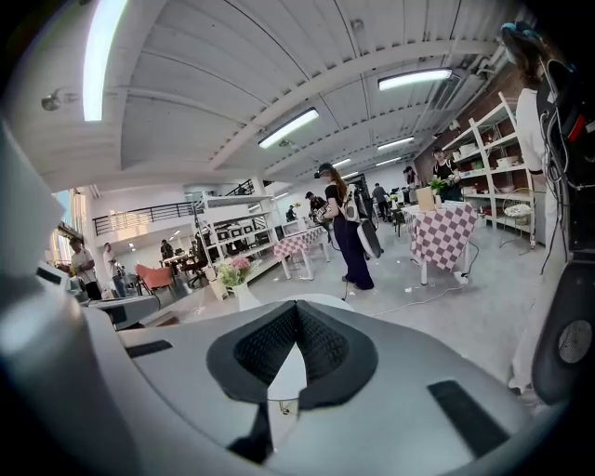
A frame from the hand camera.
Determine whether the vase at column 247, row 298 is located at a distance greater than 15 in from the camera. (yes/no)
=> yes
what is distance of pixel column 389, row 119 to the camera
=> 2568 mm
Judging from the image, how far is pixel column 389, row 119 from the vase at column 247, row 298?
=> 4552 mm
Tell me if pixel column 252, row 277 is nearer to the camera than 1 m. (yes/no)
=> no
